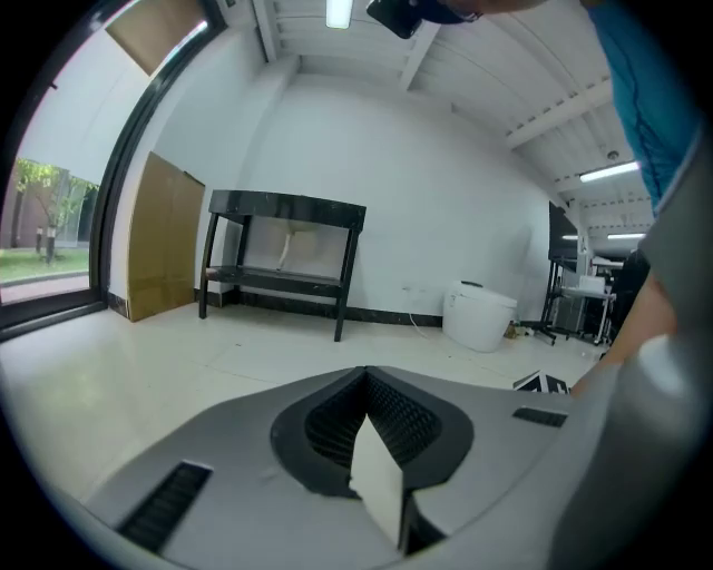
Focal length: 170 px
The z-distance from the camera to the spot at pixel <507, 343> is 140.3 cm.
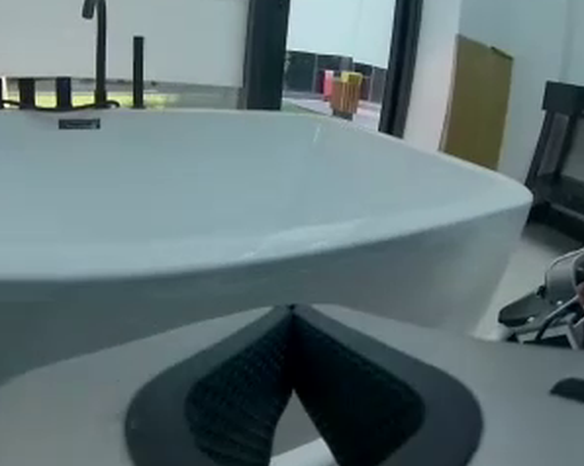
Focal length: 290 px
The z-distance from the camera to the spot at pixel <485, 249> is 34.0 cm.
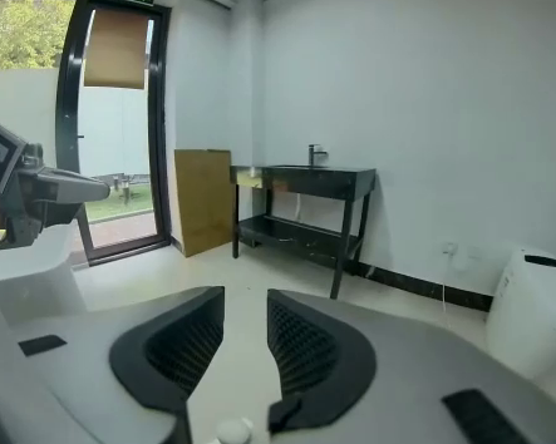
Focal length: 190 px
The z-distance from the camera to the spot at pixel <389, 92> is 105.6 cm.
